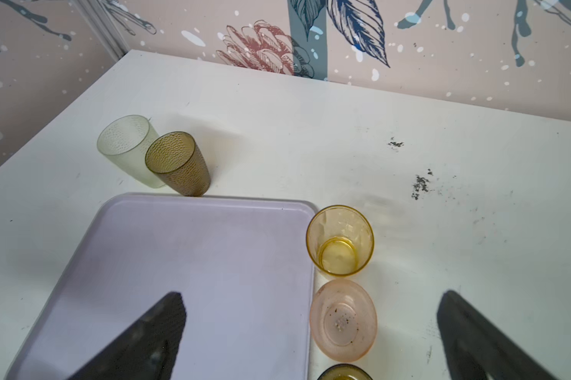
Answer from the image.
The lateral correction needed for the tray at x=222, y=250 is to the left.
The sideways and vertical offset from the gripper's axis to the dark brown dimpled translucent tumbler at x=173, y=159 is 23.6 centimetres left and 11.9 centimetres down.
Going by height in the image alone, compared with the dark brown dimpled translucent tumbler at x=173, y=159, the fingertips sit lower.
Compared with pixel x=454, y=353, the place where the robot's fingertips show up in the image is higher.
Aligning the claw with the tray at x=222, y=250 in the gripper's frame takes 13.7 centimetres left and 21.9 centimetres down.
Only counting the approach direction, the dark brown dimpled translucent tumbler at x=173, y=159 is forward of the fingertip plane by 34.0 centimetres.
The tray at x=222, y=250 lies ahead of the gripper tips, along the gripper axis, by 24.0 centimetres.
